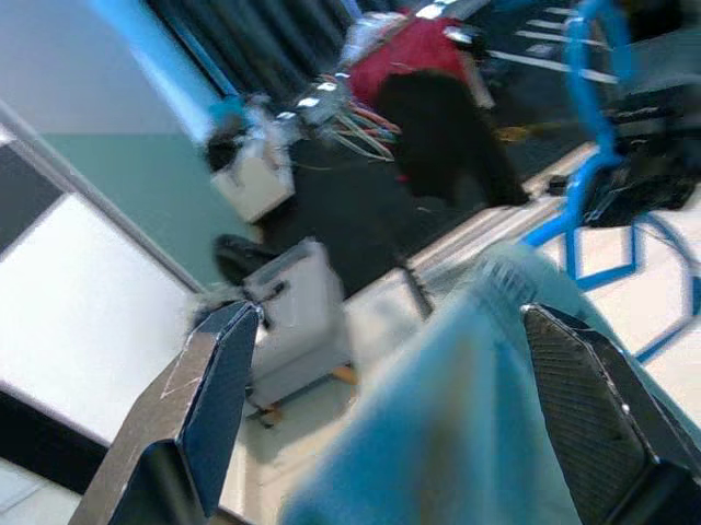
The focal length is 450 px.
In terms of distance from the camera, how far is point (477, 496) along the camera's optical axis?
0.103 m

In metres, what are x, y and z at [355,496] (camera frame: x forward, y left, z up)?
(0.106, 0.000, -0.056)

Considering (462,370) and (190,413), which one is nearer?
(190,413)

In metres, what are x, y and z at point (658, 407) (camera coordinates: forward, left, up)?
(0.072, -0.050, -0.024)

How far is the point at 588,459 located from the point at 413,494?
4.0 centimetres

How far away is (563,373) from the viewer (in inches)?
3.60

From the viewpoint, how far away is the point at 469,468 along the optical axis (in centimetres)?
10.4

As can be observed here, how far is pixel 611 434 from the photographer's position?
0.240 feet

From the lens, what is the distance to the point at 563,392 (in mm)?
91

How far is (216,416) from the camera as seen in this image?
8.0 cm

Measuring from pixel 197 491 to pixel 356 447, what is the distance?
44 millimetres

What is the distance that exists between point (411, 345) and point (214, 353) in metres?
0.052

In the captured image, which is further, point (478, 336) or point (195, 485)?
point (478, 336)

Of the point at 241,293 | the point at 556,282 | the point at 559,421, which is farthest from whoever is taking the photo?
the point at 241,293

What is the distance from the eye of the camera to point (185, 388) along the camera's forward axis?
0.075 metres

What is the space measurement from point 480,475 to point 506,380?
25 millimetres

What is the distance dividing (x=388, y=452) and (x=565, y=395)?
4.1 cm

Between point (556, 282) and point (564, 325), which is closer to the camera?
point (564, 325)

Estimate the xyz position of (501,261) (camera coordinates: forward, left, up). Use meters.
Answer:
(0.129, -0.043, 0.000)

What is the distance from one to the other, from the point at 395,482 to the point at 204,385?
0.054 metres

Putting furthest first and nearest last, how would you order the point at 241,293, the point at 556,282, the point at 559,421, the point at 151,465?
the point at 241,293 > the point at 556,282 > the point at 559,421 > the point at 151,465

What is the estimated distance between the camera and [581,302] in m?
0.137

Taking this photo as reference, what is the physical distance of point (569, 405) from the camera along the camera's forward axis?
0.289 ft
